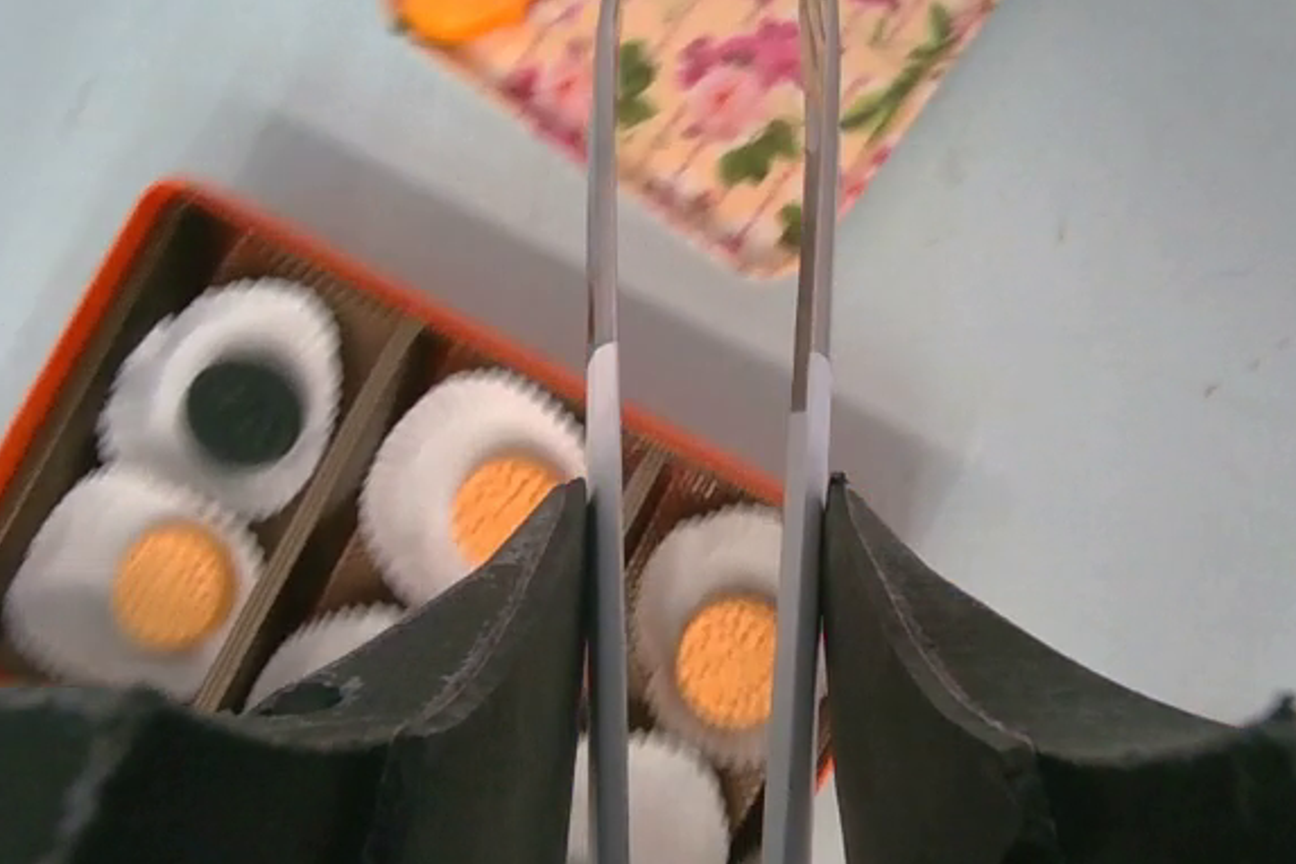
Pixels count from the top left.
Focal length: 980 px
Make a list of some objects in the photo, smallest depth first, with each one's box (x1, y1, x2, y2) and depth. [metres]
orange round disc: [674, 597, 776, 731]; 0.379 m
orange round disc: [111, 520, 237, 651]; 0.389 m
dark green round disc: [185, 357, 305, 468]; 0.393 m

